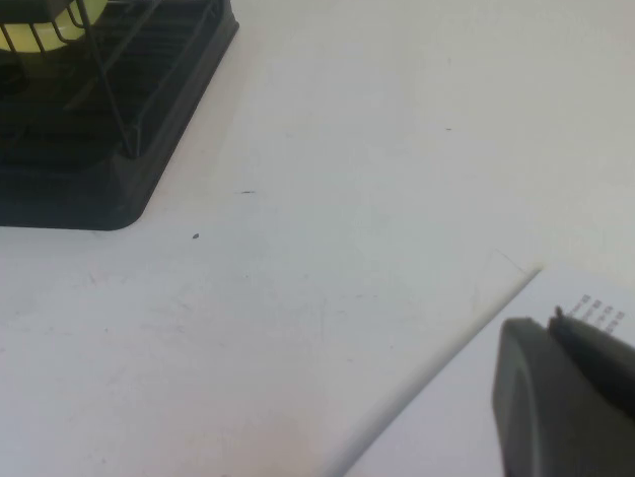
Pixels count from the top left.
Where in the image can you see the rack? (Use "absent" if it's out of view.) column 72, row 188
Checking: how far is the point at column 11, row 326 from my camera right now in mm? Leave out the unit. 289
Need depth of the point at column 150, row 214 from the camera. [mm] Leave out the unit. 350
Check whether the camera can see a white printed sheet. (Y/N) Y.
